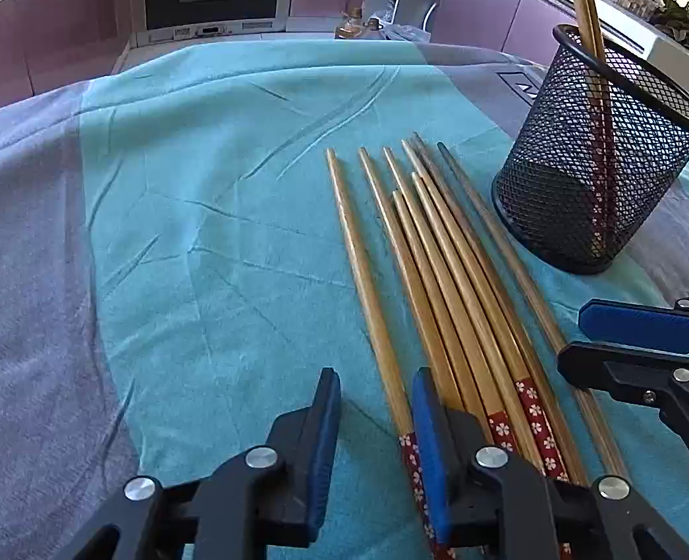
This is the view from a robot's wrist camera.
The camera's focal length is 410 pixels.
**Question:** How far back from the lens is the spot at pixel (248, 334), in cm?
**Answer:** Roughly 13.0 cm from the viewpoint.

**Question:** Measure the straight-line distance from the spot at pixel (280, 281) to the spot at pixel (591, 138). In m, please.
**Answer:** My estimate is 0.129 m.

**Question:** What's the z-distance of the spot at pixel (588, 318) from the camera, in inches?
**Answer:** Depth: 5.6 in.

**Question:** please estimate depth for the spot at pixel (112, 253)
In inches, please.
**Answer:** Approximately 5.5 in.

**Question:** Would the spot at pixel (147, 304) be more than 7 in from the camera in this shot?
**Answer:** no

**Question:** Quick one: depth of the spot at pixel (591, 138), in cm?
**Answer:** Close to 12.7 cm.

